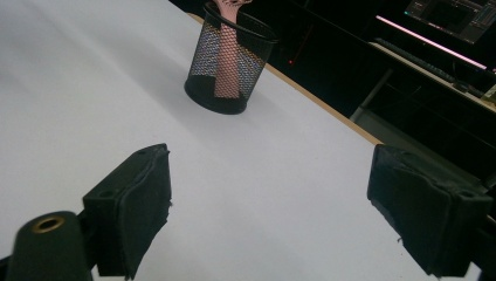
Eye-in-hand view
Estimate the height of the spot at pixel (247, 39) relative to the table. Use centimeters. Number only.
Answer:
9.0
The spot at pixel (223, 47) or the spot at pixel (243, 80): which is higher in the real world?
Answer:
spot at pixel (223, 47)
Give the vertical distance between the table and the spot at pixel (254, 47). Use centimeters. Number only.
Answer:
8.6
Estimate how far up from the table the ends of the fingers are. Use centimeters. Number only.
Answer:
8.7
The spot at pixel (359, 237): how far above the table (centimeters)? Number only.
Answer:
0.0
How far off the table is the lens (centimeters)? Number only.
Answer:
14.8
